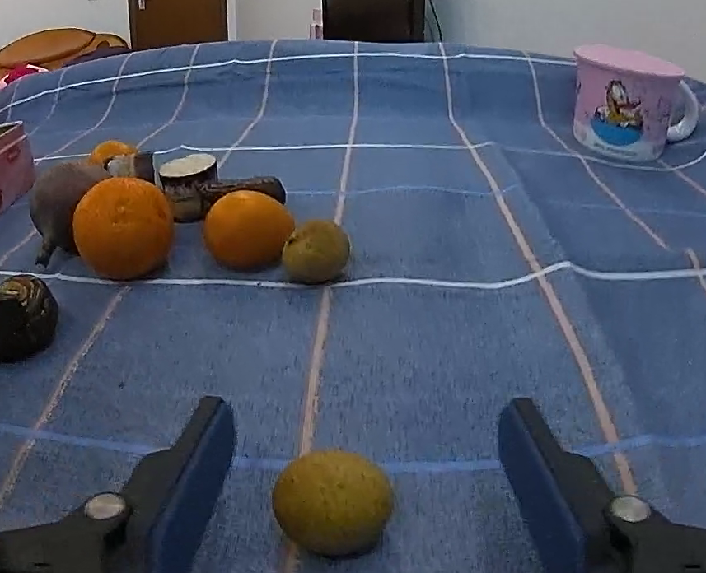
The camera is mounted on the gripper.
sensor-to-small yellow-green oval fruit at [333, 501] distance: 10 cm
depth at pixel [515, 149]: 36 cm
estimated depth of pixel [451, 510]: 12 cm
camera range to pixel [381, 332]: 18 cm
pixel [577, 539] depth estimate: 7 cm
